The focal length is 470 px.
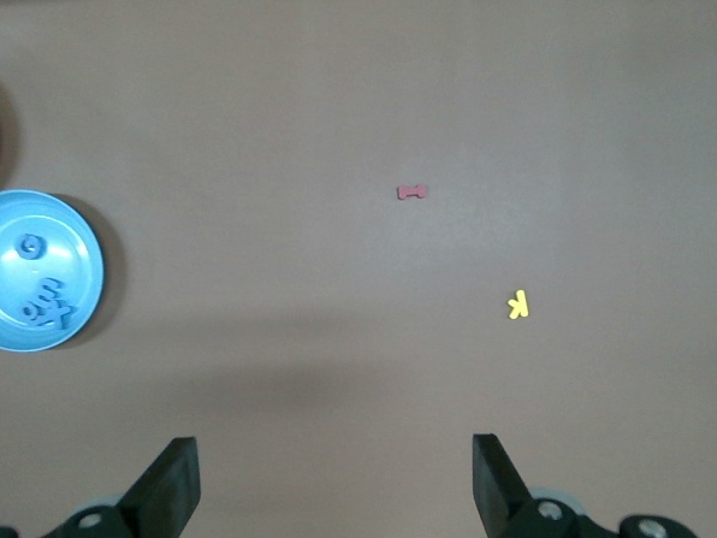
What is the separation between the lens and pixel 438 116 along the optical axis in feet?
1.860

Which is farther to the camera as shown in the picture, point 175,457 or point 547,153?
point 547,153

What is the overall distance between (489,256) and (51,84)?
587 mm

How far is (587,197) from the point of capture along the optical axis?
0.562 meters

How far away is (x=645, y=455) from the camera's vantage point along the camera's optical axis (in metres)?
0.567

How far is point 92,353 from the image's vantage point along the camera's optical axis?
1.947 ft

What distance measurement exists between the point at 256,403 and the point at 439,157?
38.2cm

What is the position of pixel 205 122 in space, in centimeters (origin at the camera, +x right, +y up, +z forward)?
(-19.0, 18.2, 58.0)

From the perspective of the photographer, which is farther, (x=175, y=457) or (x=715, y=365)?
(x=715, y=365)

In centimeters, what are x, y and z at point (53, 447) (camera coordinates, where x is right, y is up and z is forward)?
(-39.1, -22.9, 59.8)

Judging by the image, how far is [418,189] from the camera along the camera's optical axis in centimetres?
56.9

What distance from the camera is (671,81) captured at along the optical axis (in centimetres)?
55.3

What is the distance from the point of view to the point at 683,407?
563 mm

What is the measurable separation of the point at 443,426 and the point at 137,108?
55.0 cm

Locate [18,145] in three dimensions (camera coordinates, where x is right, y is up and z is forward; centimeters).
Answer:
(-42.8, 15.6, 59.0)

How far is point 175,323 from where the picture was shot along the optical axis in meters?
0.589

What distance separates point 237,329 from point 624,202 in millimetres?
503

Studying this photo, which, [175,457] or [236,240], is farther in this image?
[236,240]

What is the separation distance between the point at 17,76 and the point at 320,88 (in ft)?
1.253

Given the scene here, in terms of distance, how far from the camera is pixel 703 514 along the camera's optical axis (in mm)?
565

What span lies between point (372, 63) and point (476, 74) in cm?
12.8
